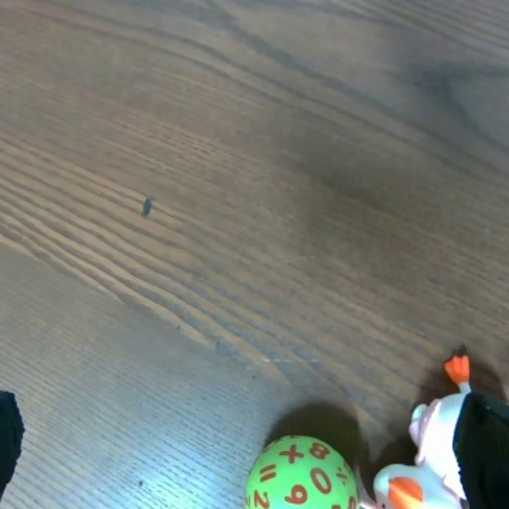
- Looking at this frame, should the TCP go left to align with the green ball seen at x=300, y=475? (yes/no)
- No
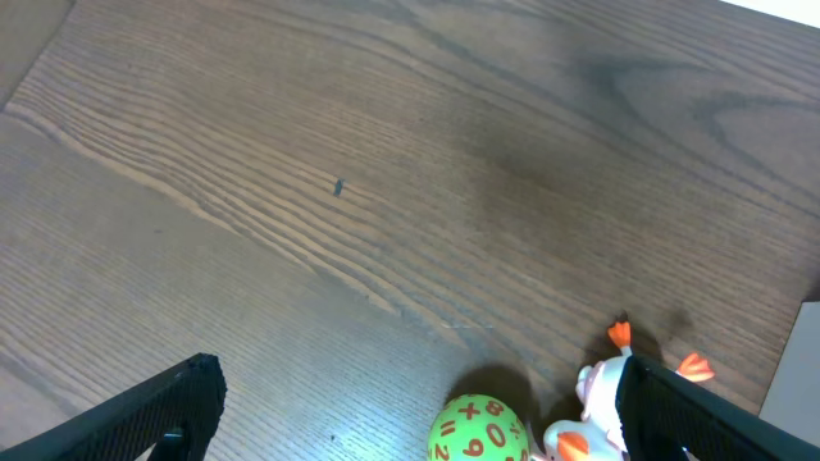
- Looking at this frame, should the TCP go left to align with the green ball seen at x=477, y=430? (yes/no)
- No
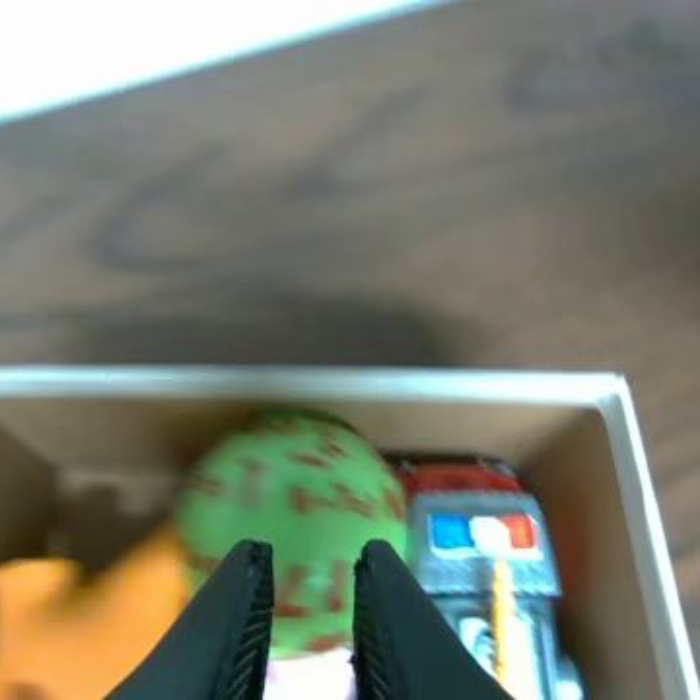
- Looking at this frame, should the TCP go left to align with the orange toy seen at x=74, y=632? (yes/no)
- Yes
